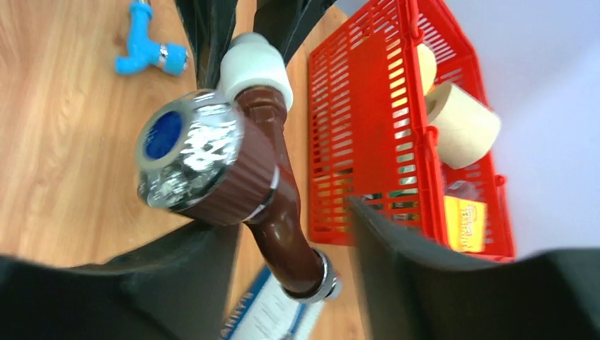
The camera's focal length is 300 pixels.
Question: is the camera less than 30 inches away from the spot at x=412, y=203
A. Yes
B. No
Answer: A

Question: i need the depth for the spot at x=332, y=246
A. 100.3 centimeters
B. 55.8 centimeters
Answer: B

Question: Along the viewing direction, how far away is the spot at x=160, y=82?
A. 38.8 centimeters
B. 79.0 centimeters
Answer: A

